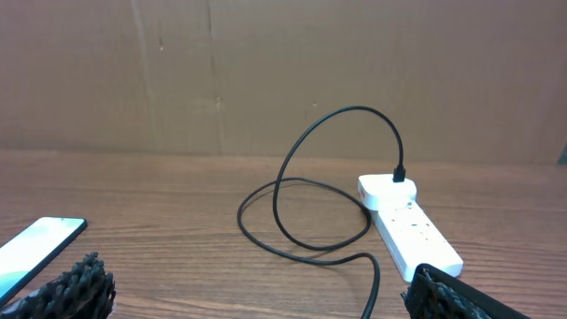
How much approach distance remains between the fingertips and the phone?
A: 51 cm
B: 31 cm
C: 19 cm
D: 84 cm
C
Looking at the image, is the phone situated on the gripper's left or right?
A: left
B: right
A
